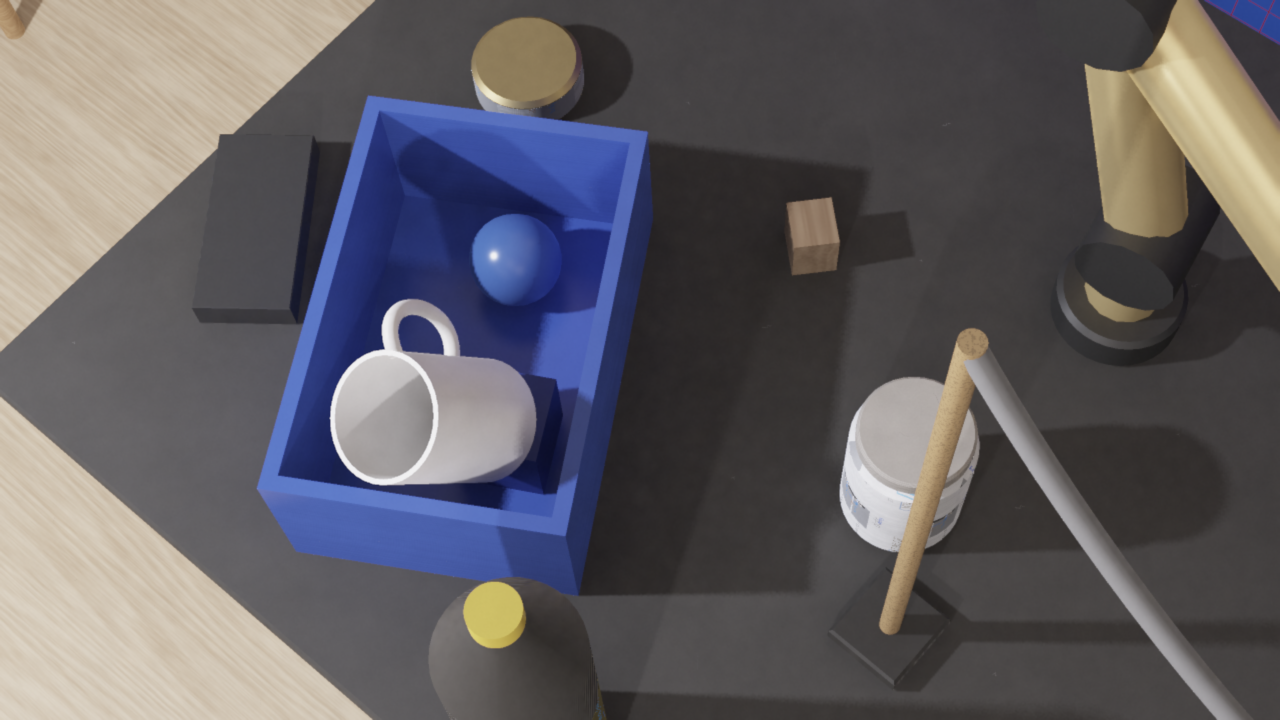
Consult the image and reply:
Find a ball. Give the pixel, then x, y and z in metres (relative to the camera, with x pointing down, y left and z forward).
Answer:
(515, 259), at (-0.071, 0.088, 1.280)

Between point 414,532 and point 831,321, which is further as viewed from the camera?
point 831,321

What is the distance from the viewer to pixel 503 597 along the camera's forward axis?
917mm

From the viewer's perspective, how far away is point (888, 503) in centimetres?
116.6

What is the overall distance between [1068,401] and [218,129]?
1465 millimetres

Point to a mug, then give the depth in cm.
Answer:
(402,411), 119.3 cm

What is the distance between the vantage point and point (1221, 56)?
1017 mm

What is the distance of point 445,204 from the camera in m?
1.374

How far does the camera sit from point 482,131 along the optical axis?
4.182ft

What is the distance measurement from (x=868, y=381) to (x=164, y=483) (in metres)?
0.506

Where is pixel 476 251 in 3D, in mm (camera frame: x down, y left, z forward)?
(-77, 116, 1294)

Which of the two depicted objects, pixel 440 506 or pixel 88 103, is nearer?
pixel 440 506

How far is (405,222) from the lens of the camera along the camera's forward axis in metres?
1.369

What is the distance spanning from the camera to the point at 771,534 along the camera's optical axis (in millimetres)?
1255

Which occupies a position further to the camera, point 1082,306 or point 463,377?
point 1082,306

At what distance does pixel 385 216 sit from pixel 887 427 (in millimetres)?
413

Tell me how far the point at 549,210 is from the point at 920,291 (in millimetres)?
282

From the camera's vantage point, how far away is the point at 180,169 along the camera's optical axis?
7.863ft

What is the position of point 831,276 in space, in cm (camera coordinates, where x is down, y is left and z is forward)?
(-6.2, -14.1, 133.9)
